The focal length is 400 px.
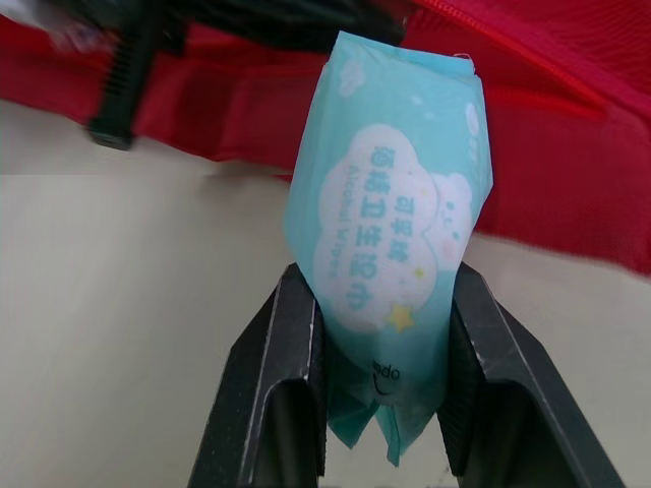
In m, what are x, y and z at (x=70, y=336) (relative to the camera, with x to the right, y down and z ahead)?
(-0.091, 0.032, 0.139)

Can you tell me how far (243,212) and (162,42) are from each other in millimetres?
66

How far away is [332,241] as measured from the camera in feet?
0.209

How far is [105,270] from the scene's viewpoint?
0.149 metres

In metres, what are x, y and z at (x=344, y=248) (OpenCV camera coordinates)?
(0.003, 0.001, 0.063)

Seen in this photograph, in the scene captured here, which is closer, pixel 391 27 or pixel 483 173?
pixel 483 173

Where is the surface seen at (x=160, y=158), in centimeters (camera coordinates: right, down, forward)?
(-7.0, -3.6, 16.6)

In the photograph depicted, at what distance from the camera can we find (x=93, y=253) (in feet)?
0.499

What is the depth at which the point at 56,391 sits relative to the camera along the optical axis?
13.2 cm

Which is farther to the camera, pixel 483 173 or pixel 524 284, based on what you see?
pixel 524 284

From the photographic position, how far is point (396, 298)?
61 mm

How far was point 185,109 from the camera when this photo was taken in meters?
0.167

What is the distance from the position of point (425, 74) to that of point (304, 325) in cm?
5.1

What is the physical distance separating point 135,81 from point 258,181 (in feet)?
0.180

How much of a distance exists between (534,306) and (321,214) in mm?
101

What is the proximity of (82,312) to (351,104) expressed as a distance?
12.8cm

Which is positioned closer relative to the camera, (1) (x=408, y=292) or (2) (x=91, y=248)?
(1) (x=408, y=292)

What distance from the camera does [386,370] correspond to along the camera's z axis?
0.205ft

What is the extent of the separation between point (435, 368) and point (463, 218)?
2.5 centimetres

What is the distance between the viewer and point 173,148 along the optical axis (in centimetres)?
16.7

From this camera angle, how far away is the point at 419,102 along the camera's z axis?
0.070 m
